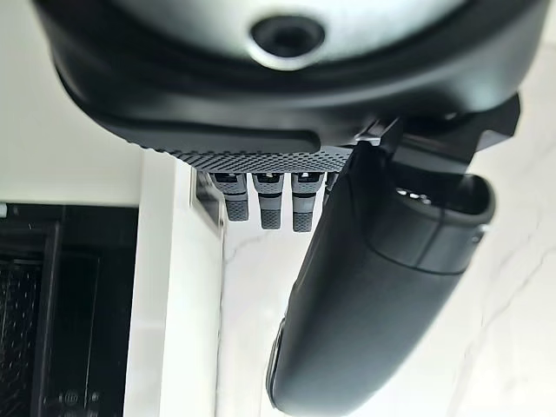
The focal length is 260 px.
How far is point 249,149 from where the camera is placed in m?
0.07

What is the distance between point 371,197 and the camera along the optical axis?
0.06 m

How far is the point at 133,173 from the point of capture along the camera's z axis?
34.0 centimetres

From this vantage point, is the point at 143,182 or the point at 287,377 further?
the point at 143,182

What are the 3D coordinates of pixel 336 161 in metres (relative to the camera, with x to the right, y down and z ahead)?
(0.017, -0.021, 0.094)

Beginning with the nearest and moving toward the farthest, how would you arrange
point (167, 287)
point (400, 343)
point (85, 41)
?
point (85, 41), point (400, 343), point (167, 287)

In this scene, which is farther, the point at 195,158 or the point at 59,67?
the point at 195,158

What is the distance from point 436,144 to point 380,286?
36 millimetres

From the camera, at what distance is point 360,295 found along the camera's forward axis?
6.9 centimetres

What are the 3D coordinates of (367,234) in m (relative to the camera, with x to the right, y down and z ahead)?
(0.018, 0.004, 0.063)

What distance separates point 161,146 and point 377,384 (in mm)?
95

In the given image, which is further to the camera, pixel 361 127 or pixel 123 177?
pixel 123 177

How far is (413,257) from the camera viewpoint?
0.199ft

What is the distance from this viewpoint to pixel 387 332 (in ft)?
0.24

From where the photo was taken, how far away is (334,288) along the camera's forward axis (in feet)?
0.23

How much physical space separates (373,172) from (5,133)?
0.47m

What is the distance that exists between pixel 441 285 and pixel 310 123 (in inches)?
1.95

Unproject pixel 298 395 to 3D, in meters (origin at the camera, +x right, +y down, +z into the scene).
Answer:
(0.003, 0.059, 0.088)

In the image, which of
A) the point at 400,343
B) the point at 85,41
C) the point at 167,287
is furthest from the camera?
the point at 167,287

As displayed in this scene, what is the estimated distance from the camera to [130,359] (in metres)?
0.30

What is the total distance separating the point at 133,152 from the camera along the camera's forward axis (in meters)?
0.34
